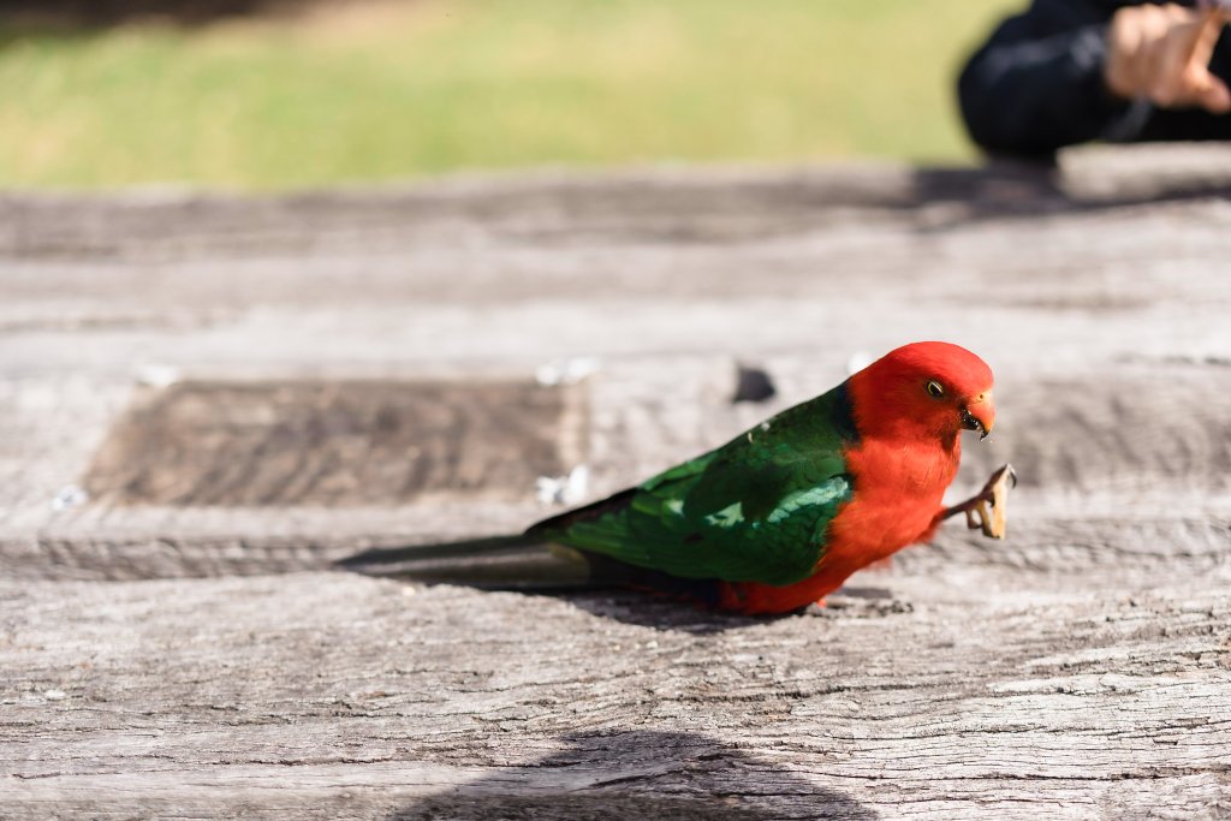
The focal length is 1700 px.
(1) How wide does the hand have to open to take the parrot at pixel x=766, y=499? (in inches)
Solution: 4.1 inches
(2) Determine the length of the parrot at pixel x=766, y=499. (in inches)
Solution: 15.0 inches
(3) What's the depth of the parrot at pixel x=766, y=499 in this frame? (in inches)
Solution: 38.3 inches
